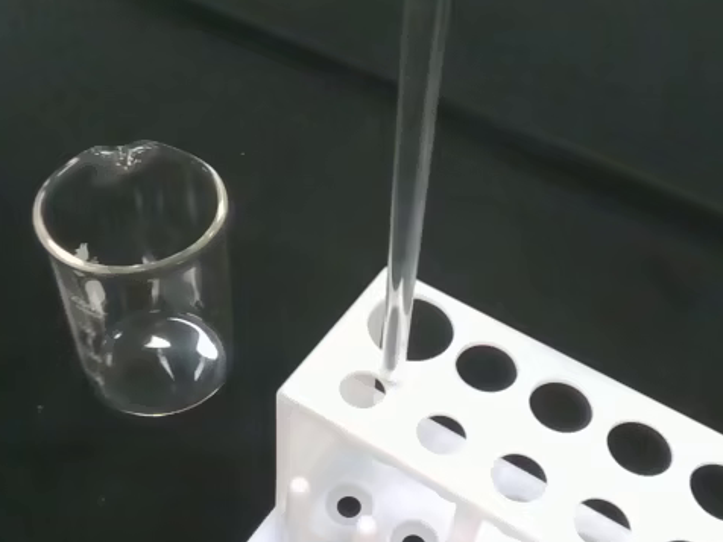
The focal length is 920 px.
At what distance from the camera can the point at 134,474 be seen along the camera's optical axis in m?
0.383

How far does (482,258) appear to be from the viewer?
1.572 ft

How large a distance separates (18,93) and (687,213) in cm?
38.2

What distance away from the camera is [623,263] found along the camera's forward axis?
0.483m

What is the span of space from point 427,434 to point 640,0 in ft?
1.518

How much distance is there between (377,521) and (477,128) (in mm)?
266

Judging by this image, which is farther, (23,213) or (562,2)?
(562,2)

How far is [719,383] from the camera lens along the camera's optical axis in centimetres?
43.4

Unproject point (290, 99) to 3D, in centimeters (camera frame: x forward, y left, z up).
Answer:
(55.7, 4.2, 10.2)

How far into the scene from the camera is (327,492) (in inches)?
14.84

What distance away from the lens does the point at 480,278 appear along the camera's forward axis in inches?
18.48

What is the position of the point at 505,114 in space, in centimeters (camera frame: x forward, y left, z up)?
(56.1, -8.7, 9.5)

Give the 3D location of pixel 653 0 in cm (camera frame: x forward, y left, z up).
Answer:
(66.0, -20.7, 19.2)

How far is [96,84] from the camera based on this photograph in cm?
55.3

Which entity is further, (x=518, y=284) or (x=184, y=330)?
(x=518, y=284)

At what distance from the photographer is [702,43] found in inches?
24.74

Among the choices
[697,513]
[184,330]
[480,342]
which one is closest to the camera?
[697,513]

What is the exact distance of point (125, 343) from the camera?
36.7 cm

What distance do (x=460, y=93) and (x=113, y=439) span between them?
0.303 metres

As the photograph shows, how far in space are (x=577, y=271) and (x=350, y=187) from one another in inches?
5.15

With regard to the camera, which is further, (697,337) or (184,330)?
(697,337)

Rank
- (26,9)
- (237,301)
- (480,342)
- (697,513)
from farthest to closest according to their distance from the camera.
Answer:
(26,9)
(237,301)
(480,342)
(697,513)

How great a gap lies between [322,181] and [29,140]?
15.9 cm
